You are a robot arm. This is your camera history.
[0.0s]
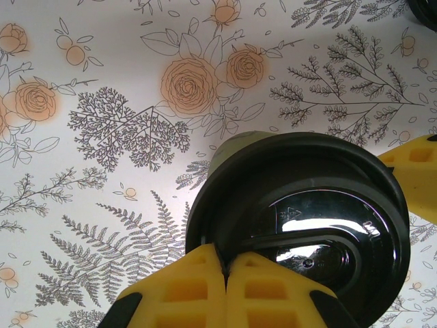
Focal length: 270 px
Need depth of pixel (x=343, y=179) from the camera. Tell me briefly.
84 mm from the camera.

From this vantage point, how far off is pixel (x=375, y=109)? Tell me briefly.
About 203 mm.

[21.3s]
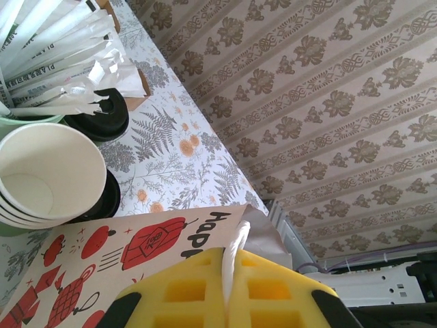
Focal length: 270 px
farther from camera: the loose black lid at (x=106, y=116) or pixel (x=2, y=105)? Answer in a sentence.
The loose black lid at (x=106, y=116) lies farther out.

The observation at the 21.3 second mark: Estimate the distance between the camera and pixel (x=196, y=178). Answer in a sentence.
I'd estimate 600 mm.

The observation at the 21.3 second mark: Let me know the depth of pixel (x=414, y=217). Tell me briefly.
698 mm or so.

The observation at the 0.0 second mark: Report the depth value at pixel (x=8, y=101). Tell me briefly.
Approximately 181 mm.

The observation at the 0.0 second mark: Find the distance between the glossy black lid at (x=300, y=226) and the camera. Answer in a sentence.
That's 92 mm.

